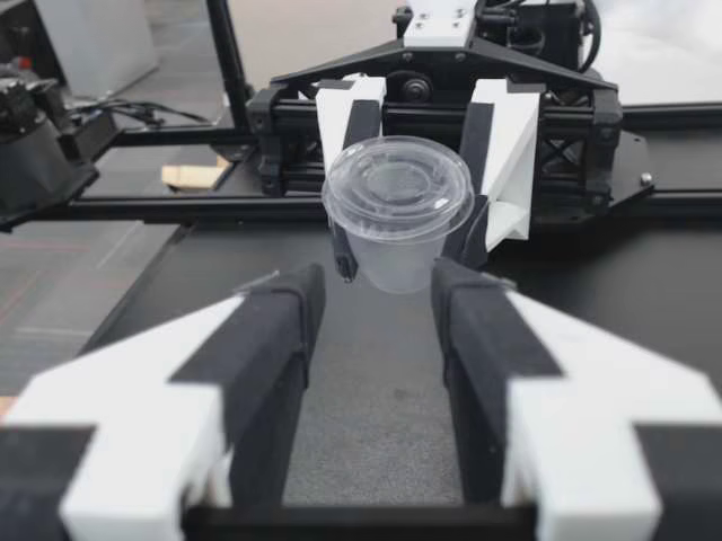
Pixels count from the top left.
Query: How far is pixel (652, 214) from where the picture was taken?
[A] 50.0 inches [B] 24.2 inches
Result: B
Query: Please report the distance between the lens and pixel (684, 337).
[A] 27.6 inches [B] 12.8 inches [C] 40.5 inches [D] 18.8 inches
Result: D
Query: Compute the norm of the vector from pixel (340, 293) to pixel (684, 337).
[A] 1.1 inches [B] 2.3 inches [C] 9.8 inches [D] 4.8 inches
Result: C
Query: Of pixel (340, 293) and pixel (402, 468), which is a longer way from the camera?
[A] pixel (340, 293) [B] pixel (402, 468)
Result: A
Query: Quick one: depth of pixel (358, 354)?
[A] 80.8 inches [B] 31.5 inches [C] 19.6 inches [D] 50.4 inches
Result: C
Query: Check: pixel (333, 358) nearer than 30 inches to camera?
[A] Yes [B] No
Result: A
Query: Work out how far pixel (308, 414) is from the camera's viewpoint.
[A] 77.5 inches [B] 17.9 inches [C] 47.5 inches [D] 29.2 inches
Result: B
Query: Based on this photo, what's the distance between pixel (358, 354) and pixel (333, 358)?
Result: 0.7 inches
